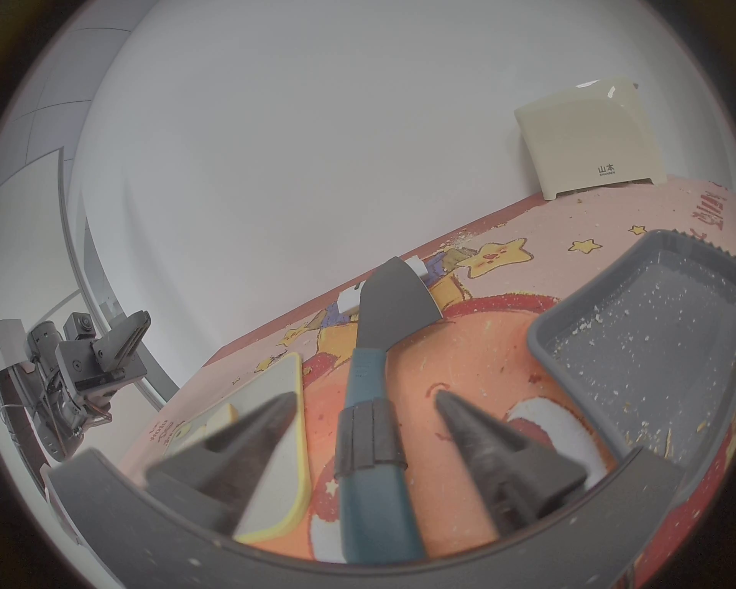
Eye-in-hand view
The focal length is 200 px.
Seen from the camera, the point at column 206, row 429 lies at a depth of sixteen centimetres.
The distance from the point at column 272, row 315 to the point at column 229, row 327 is twenty-one centimetres.
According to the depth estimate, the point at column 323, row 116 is thirty centimetres from the camera.
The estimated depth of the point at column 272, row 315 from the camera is fifty-two centimetres.
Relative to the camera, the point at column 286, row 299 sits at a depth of forty-nine centimetres.
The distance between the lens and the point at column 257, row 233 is forty-three centimetres.
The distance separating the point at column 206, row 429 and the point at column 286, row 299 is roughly thirty-six centimetres.
